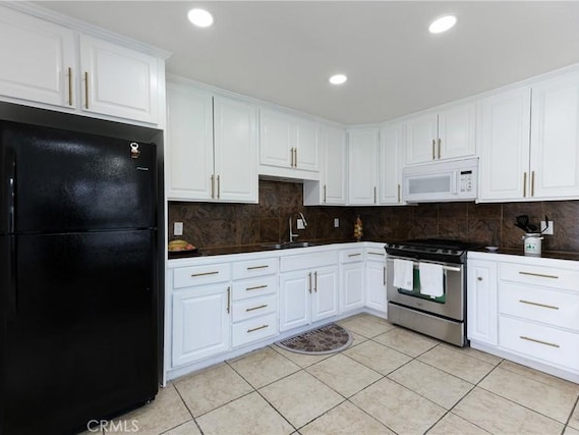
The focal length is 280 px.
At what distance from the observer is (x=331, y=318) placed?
126 inches

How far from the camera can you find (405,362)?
241cm

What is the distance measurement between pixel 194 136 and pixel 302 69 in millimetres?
1045

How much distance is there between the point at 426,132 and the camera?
10.4 ft

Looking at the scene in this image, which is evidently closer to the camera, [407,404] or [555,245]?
[407,404]

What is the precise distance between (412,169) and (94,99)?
306 cm

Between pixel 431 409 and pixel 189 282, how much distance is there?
6.02ft

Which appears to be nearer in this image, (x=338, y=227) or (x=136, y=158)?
(x=136, y=158)

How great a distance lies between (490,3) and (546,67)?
1.18 meters

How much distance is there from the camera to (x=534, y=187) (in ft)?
8.18

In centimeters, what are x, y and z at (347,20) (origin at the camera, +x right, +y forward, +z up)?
(33, 166, 114)

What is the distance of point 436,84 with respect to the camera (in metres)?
2.50

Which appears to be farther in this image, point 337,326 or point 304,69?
point 337,326

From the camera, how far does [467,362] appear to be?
7.97 feet

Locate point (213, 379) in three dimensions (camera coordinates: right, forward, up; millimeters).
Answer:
(-579, 2124, -1221)

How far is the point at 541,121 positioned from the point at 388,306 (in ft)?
7.23

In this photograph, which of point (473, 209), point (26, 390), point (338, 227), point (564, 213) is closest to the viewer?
point (26, 390)

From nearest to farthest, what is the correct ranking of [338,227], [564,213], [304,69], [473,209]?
1. [304,69]
2. [564,213]
3. [473,209]
4. [338,227]

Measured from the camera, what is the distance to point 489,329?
8.32 ft

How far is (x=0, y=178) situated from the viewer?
132cm

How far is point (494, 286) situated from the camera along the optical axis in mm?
2515

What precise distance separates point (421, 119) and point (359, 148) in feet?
2.52

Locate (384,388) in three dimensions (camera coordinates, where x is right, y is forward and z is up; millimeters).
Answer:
(668, 2033, -1212)
